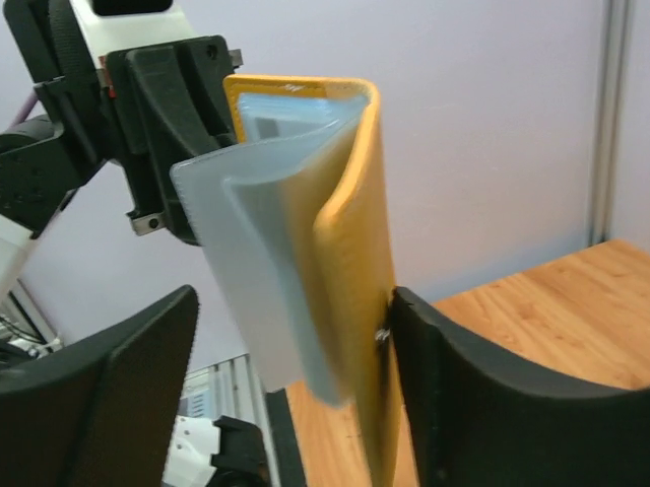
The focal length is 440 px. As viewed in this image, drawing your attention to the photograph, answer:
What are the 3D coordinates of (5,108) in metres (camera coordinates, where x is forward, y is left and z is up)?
(0.548, 0.415, 0.176)

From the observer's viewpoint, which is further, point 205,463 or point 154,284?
point 154,284

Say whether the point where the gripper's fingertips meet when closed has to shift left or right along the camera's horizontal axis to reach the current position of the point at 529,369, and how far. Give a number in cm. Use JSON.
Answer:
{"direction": "right", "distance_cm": 4.8}

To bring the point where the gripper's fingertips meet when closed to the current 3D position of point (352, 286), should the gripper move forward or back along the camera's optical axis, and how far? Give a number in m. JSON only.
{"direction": "back", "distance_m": 0.046}

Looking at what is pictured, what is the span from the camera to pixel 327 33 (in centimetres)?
61.7

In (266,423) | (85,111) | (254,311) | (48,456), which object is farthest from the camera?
(266,423)

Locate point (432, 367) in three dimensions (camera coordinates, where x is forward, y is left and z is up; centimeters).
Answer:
(10.1, -2.5, -2.9)

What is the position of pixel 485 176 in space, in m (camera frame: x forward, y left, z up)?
(0.781, -0.285, 0.120)

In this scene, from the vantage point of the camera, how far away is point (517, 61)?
0.704 metres

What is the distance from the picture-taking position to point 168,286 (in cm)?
71.9

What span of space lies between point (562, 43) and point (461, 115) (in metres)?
0.195

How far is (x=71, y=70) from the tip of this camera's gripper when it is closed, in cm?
21.9

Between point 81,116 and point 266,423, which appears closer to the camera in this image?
point 81,116

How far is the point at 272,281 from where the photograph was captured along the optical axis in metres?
0.114

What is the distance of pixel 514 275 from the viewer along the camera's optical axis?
84.4cm

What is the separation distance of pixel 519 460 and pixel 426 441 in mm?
49

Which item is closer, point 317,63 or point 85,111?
point 85,111

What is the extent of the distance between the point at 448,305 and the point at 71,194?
2.200 feet

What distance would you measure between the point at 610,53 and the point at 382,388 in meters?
0.824

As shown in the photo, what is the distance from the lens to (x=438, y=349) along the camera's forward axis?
98mm

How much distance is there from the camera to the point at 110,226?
0.649 m

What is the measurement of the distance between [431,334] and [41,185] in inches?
11.27

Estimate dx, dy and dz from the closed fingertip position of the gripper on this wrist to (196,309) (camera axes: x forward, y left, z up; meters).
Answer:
(0.001, 0.034, -0.004)

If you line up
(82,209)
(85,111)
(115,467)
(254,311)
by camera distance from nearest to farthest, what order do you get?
(115,467), (254,311), (85,111), (82,209)

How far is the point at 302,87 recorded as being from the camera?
15.4 cm

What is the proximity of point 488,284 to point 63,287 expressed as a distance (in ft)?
2.434

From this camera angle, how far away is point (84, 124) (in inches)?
10.89
